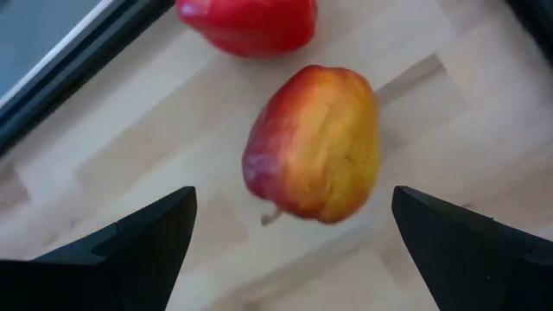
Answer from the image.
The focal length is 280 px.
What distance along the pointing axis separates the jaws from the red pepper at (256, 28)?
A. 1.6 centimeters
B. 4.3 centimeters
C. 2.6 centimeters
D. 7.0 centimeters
D. 7.0 centimeters
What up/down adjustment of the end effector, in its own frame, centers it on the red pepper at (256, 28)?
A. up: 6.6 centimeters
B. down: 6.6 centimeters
A. up: 6.6 centimeters
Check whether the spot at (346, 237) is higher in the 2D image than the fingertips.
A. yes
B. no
B. no
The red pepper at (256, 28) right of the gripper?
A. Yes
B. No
B. No
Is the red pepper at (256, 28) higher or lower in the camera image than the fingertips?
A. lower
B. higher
B. higher
